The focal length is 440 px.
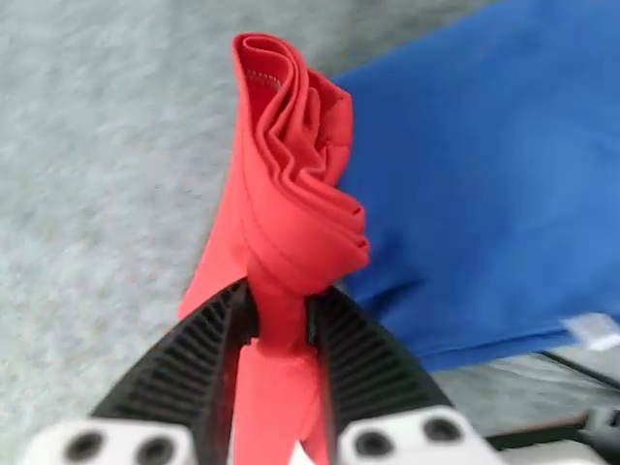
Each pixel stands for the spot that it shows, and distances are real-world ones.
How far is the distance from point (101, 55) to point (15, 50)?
67 millimetres

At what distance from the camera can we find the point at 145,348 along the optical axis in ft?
0.961

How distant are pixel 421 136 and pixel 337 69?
5.8cm

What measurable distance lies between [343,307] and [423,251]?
0.109 metres

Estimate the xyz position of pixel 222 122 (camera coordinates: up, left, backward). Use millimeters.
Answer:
(59, 47, -252)

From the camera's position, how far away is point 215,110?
252mm

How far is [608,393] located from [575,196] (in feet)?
0.342

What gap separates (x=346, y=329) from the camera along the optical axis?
108 millimetres

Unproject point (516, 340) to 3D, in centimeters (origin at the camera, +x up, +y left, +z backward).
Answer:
(-5.4, -10.0, -20.8)

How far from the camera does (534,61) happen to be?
188 millimetres

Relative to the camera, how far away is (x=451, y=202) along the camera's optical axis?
0.208m

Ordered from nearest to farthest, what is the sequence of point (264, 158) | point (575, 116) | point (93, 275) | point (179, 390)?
1. point (179, 390)
2. point (264, 158)
3. point (575, 116)
4. point (93, 275)

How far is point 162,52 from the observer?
0.255 meters

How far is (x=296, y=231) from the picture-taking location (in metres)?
0.114

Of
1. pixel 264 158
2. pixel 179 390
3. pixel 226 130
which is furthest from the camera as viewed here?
pixel 226 130

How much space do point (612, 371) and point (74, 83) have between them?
33.9 centimetres

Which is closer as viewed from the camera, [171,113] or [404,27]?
[404,27]

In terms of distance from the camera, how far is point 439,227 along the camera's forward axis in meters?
0.211

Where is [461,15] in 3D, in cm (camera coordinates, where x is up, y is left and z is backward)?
(9.9, -7.4, -20.7)

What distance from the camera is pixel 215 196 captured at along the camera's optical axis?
26.1cm

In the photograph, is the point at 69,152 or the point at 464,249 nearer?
the point at 464,249

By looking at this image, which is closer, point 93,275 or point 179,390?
point 179,390

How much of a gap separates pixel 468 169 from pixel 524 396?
0.122 metres
